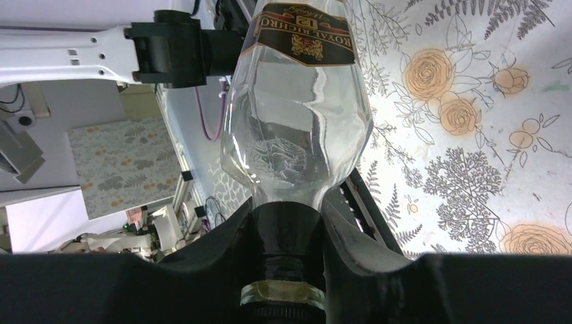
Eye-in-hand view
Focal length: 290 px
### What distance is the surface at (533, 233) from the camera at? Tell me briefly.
Roughly 196 millimetres.

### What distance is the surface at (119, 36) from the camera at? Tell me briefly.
Roughly 326 millimetres.

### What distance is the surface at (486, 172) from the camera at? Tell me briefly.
Roughly 211 millimetres.

